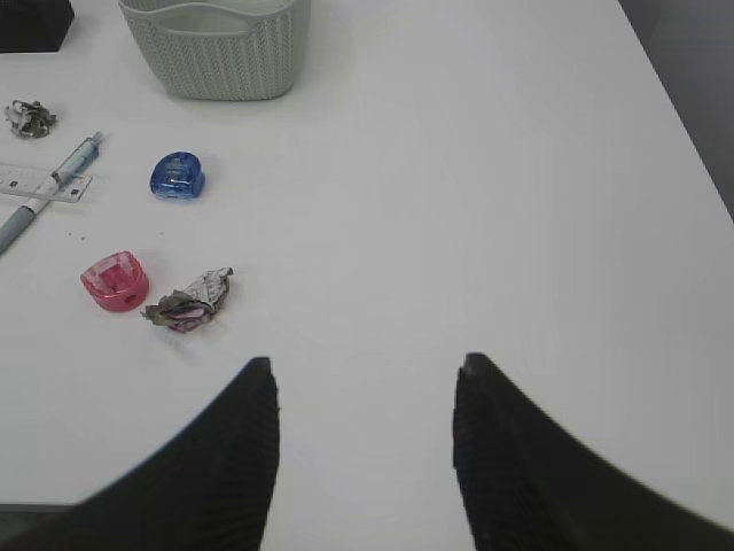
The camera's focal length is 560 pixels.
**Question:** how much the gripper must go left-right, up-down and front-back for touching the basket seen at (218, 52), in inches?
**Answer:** left: 4.5, up: 1.2, forward: 15.8

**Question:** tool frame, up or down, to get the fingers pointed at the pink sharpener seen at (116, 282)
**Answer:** down

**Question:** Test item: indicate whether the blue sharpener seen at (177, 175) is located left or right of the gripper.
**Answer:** left

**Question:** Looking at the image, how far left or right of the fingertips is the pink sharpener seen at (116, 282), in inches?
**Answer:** left: 6.4

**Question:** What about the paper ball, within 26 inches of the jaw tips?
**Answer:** Yes.

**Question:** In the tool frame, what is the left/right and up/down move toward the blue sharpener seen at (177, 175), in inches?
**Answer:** left: 5.5, down: 2.1

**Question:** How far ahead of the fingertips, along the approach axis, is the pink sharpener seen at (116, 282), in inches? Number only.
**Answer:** 9.7

